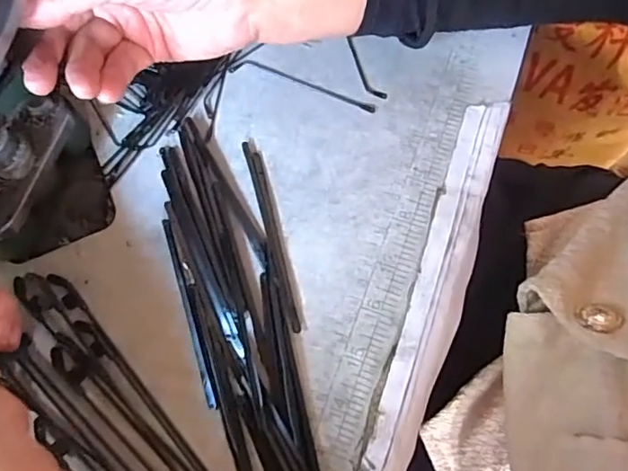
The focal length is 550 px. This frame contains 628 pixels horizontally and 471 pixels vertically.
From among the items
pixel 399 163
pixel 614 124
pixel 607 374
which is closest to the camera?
pixel 607 374

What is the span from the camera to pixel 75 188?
29.0cm

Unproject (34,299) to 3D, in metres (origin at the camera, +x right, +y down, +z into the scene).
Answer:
(-0.143, 0.033, 0.274)

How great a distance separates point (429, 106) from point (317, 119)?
63 mm

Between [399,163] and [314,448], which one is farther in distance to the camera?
[399,163]

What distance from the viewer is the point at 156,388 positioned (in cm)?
26.7

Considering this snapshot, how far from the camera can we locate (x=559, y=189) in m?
0.479

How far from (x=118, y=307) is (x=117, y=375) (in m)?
0.034

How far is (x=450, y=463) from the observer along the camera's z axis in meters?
0.371

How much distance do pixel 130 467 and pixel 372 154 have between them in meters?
0.199

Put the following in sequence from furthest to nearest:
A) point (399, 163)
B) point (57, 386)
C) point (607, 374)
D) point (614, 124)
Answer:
1. point (614, 124)
2. point (399, 163)
3. point (57, 386)
4. point (607, 374)

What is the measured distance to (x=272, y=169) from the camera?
0.988 ft

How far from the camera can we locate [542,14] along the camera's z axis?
1.034ft

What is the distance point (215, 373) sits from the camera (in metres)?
0.266

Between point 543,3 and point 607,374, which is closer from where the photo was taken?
point 607,374

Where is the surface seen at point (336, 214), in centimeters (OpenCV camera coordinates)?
(1.2, -1.1, 29.5)

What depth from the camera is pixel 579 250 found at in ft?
0.885

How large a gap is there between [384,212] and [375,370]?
0.081 metres

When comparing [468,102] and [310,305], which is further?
[468,102]

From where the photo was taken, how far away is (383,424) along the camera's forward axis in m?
0.256

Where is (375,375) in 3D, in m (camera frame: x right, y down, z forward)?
(0.029, 0.067, 0.270)

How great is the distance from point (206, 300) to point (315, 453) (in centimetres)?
9.0

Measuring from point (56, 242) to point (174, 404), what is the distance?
10.8 cm
